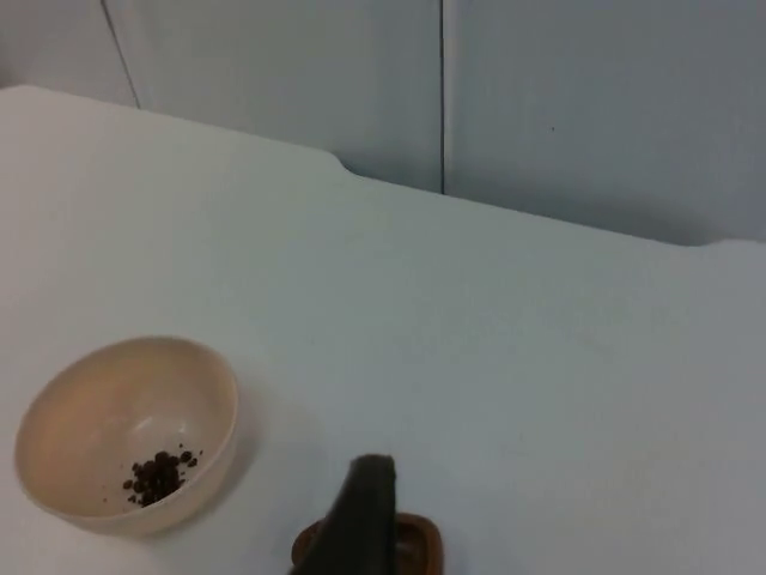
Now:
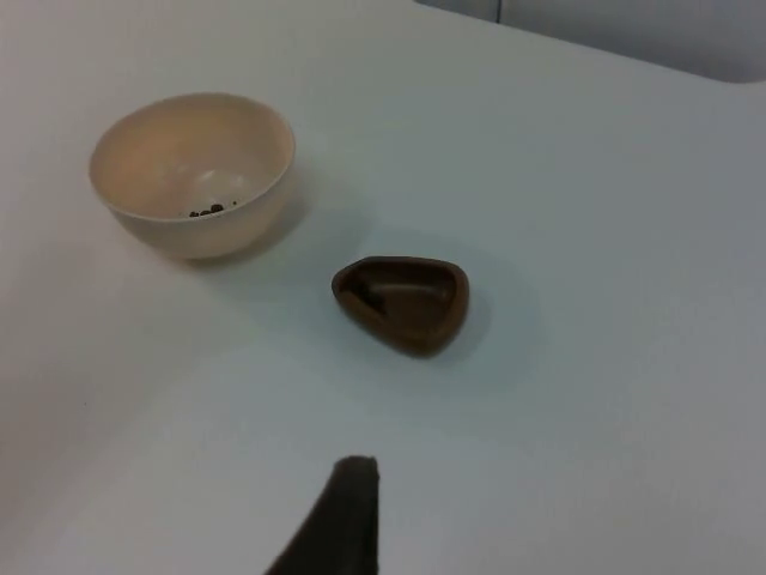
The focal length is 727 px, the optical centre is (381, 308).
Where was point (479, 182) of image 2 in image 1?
[436, 391]
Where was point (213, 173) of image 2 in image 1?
[152, 418]
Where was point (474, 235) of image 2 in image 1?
[439, 461]
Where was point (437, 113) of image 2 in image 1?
[383, 307]
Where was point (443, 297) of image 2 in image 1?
[416, 558]
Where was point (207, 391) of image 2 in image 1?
out of view
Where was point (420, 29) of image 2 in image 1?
[356, 206]
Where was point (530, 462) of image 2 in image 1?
out of view
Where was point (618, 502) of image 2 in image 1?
out of view
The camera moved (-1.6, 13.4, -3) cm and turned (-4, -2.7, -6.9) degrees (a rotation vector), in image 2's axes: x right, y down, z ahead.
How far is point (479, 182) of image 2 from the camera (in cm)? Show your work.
Same point in image 1: (436, 391)
Lens distortion: small
Without the rotation = (436, 391) rotated by (4, 2.7, 6.9) degrees = (463, 348)
Parallax in y = 348 - 182 = 166 px
Pixels from centre = 348 - 308 = 40 px
Depth = (focal length * move down - pixels from centre * move ahead) / parallax = (727 * 13.4 - 40 * (-3)) / 166 = (9741.8 - (-120)) / 166 = 9861.8 / 166 = 59.4 cm
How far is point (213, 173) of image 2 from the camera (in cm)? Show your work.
Same point in image 1: (152, 418)
Lens distortion: small
Without the rotation = (152, 418) rotated by (4, 2.7, 6.9) degrees = (182, 340)
Parallax in y = 340 - 173 = 167 px
Pixels from centre = 340 - 308 = 32 px
Depth = (focal length * move down - pixels from centre * move ahead) / parallax = (727 * 13.4 - 32 * (-3)) / 167 = (9741.8 - (-96)) / 167 = 9837.8 / 167 = 58.9 cm
